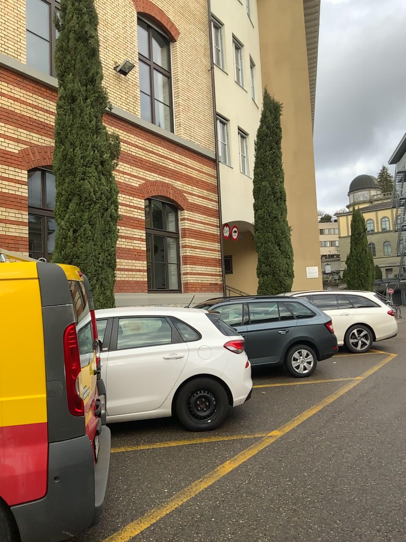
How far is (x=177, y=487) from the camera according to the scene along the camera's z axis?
145 inches

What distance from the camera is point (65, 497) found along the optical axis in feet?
8.38

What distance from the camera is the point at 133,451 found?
15.4 ft

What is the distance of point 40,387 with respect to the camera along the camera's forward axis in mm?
2561

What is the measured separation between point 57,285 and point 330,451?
3139 millimetres

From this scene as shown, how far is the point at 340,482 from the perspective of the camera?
368 cm

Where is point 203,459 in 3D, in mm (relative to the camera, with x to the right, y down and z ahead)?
(9, 1863, 4320)

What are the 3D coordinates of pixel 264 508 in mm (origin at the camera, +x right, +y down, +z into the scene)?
(459, 1789, 3316)

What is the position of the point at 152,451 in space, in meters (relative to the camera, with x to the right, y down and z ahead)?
(-0.51, 1.92, 4.64)

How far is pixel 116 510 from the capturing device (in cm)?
330

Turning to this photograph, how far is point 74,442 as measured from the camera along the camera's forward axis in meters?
2.60

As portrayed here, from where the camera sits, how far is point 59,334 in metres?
2.63

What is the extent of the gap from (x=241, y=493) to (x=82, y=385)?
5.51ft

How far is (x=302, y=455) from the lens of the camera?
4.26 meters
